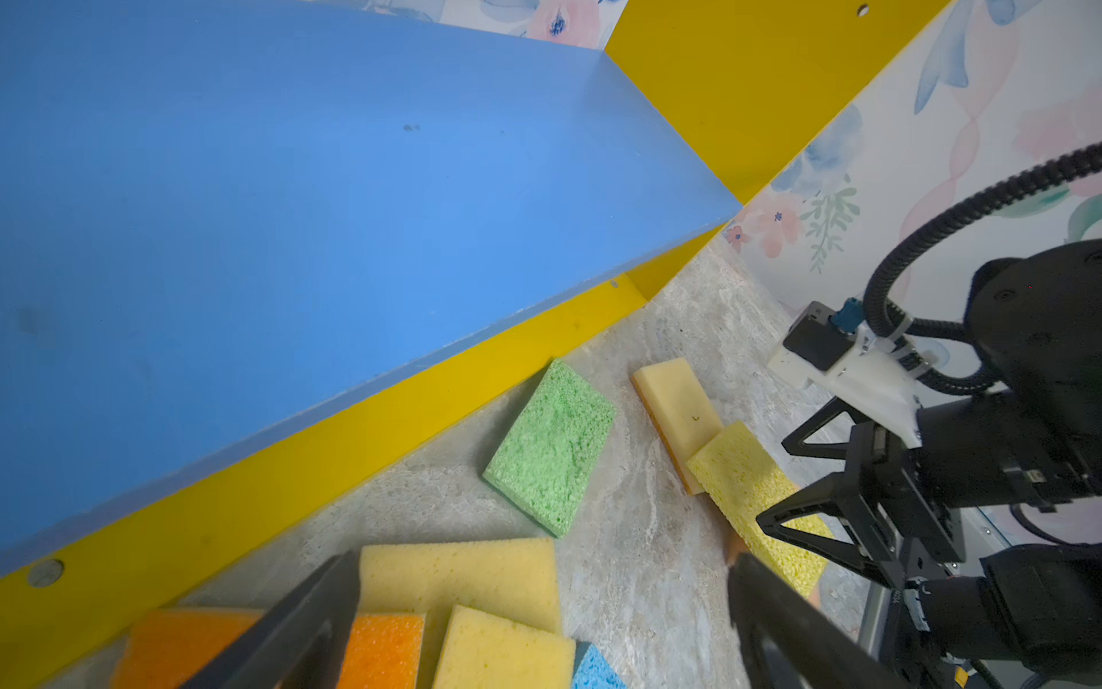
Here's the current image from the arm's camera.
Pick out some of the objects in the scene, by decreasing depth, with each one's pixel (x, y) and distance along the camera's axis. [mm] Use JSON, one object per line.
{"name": "yellow sponge", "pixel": [683, 415], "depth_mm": 368}
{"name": "green sponge", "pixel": [544, 464], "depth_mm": 280}
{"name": "yellow sponge", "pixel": [515, 580], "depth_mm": 233}
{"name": "yellow sponge", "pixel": [481, 650], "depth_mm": 191}
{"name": "orange sponge", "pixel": [165, 648], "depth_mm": 157}

